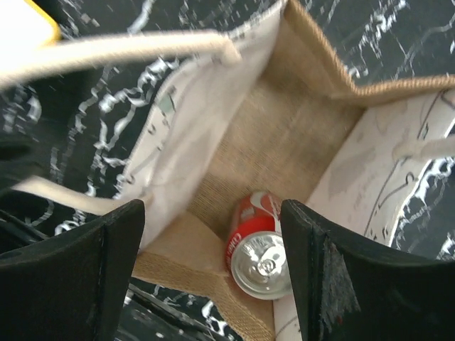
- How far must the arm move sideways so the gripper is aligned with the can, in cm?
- 2.9 cm to the right
